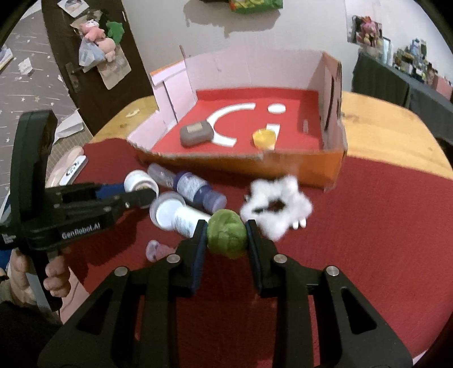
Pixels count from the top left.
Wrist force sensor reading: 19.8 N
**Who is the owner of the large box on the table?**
The photo cannot show that.

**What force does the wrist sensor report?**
The wrist sensor reports a force of 19.8 N.

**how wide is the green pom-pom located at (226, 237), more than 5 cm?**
no

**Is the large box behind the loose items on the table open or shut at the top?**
The large box is open at the top.

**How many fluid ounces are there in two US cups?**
There are 16 US fluid ounces in two US cups.

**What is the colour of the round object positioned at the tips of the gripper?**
The round object at the tips of the gripper is green.

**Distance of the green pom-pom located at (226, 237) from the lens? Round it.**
10 cm

